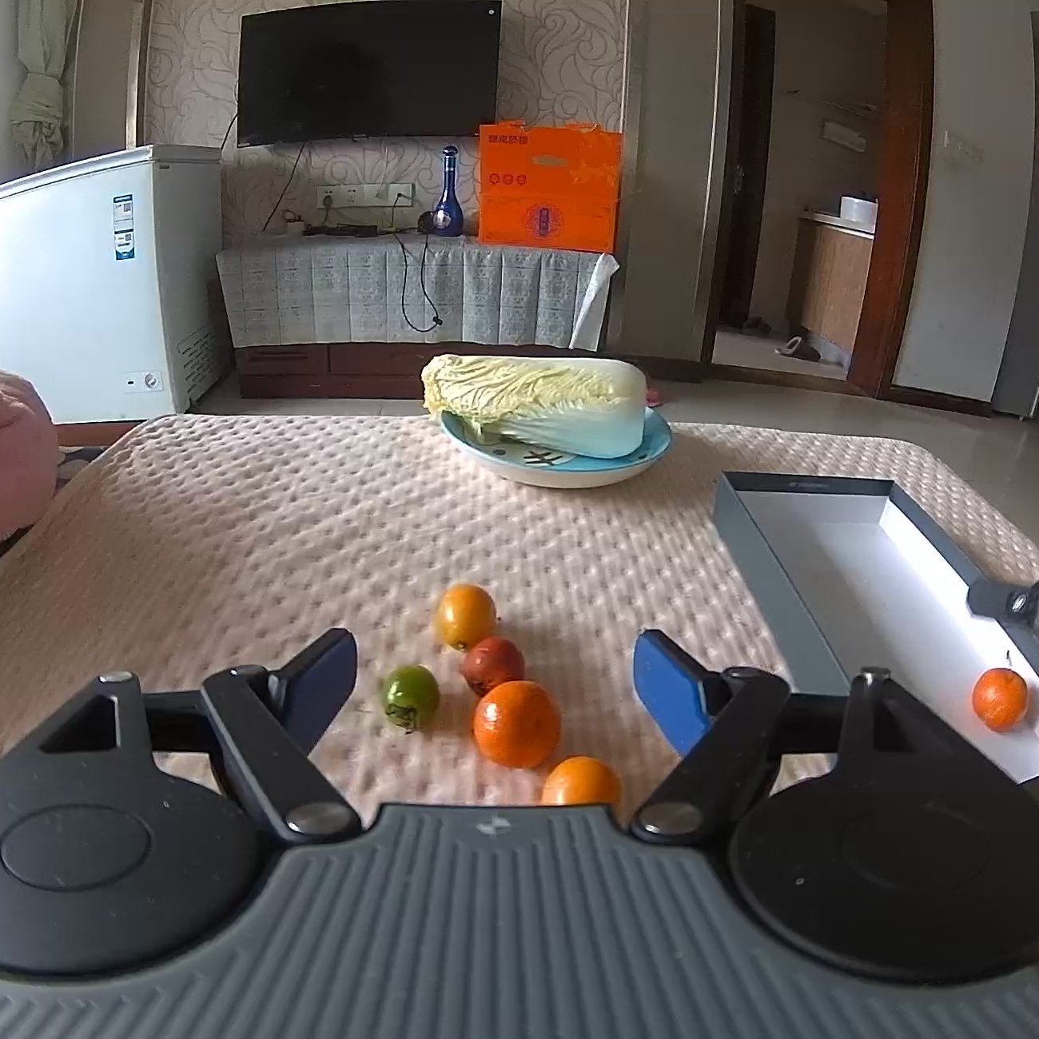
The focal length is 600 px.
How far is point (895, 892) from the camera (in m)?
0.04
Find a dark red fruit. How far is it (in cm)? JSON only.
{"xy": [492, 666], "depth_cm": 27.4}
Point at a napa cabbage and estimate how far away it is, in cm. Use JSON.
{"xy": [539, 404], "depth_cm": 48.3}
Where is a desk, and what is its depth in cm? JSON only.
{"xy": [219, 544], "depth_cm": 38.2}
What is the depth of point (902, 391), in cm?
230.9
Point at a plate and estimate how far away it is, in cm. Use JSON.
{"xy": [555, 472], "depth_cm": 44.2}
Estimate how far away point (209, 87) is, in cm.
161.7
